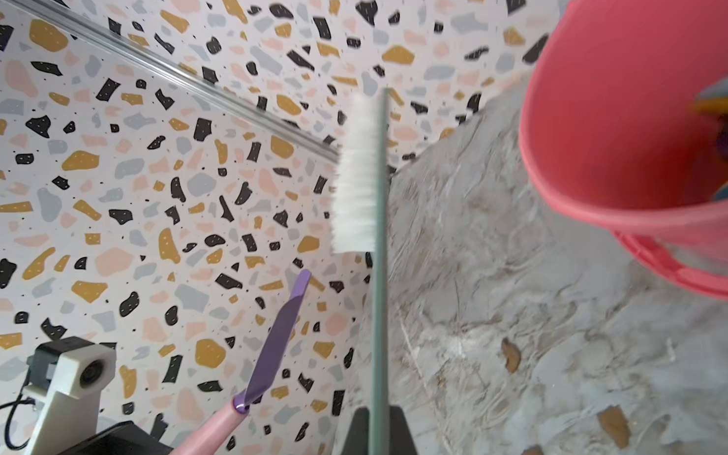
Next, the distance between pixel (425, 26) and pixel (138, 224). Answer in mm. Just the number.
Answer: 687
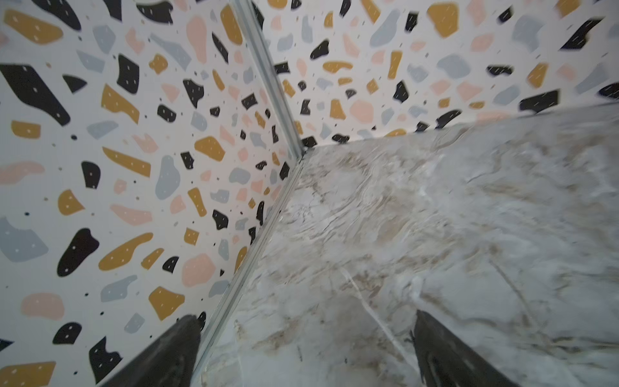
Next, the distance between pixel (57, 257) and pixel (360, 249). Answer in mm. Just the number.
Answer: 362
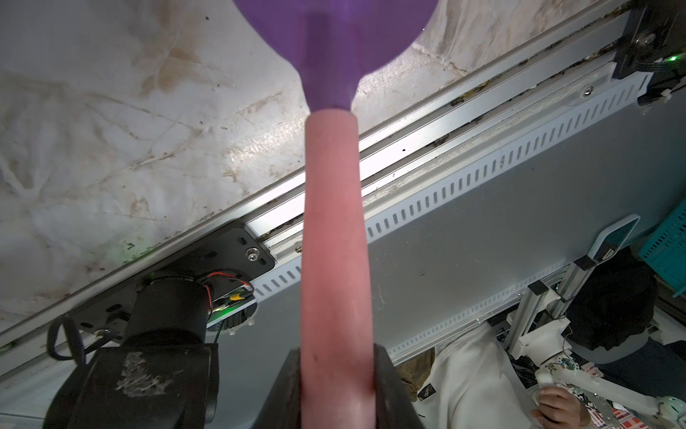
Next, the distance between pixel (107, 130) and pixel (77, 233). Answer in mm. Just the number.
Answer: 94
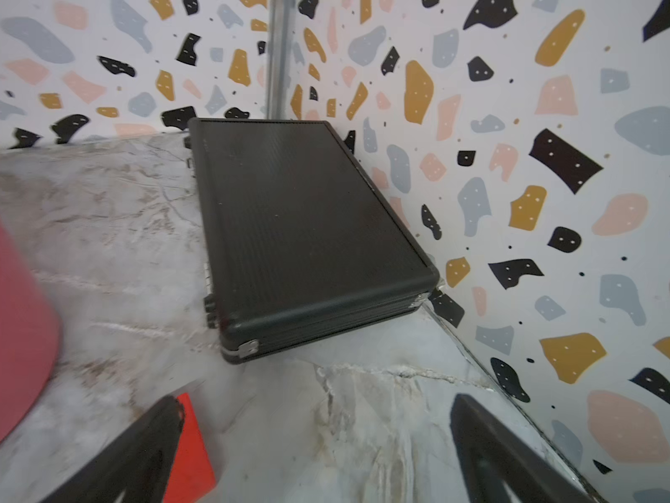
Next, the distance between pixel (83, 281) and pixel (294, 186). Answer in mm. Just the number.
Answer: 221
